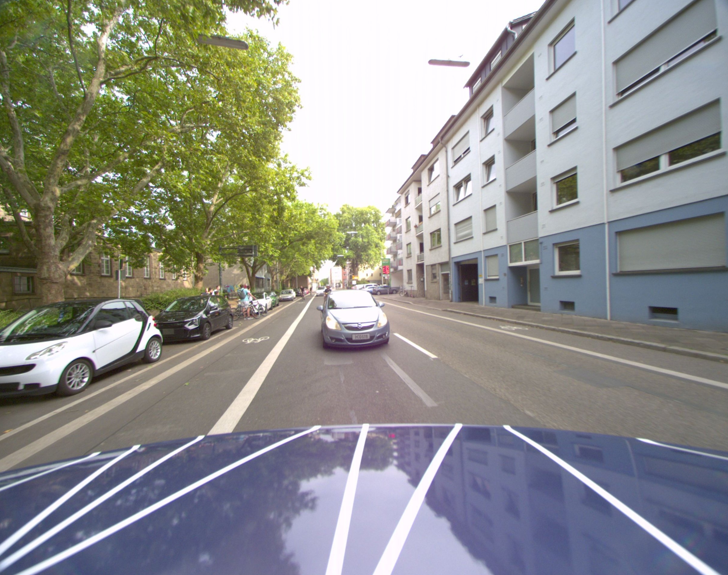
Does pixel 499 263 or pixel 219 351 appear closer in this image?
pixel 219 351

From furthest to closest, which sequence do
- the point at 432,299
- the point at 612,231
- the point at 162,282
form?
1. the point at 162,282
2. the point at 432,299
3. the point at 612,231

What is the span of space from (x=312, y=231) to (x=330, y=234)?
232cm

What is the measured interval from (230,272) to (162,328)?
48.1m

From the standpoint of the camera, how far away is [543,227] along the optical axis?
11.8 metres

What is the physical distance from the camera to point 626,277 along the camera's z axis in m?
8.63

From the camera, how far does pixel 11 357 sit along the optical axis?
4214 millimetres

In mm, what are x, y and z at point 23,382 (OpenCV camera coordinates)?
(-5058, 1417, 4149)

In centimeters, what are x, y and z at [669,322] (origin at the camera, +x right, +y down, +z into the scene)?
(871, 100, 771)

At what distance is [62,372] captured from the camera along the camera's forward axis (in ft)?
14.2

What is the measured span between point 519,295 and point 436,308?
18.2ft

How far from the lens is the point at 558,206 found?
11.3 meters

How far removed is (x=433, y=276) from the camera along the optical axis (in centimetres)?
2457

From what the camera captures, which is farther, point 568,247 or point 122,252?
point 122,252

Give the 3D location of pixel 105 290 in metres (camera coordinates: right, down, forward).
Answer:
(-28.04, 0.35, 30.16)

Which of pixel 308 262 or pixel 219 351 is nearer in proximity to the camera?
pixel 219 351

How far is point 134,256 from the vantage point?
30.1 m

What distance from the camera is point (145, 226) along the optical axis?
58.0ft

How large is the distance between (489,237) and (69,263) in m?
18.5

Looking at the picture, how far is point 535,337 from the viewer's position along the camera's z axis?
27.9 feet

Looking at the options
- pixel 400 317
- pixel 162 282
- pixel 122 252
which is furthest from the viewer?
pixel 162 282

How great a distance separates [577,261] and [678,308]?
4164mm

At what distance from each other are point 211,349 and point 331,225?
2769cm
